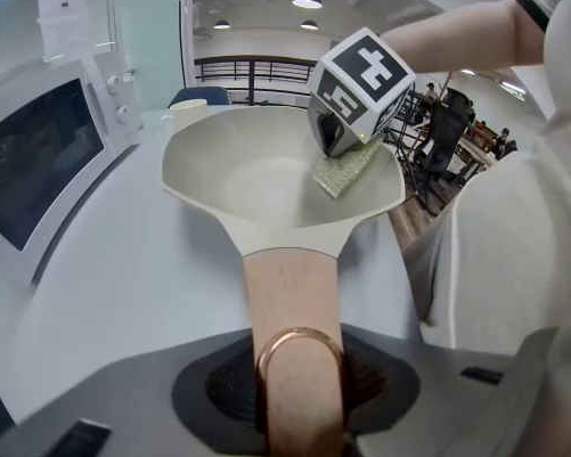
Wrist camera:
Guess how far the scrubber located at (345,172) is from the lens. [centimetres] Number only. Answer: 25.3
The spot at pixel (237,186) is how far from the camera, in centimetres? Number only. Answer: 25.0
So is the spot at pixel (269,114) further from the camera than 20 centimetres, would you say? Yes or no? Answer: Yes.
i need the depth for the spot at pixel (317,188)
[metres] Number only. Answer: 0.264
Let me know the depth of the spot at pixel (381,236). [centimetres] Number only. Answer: 24.4
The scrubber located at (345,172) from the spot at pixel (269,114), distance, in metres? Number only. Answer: 0.179
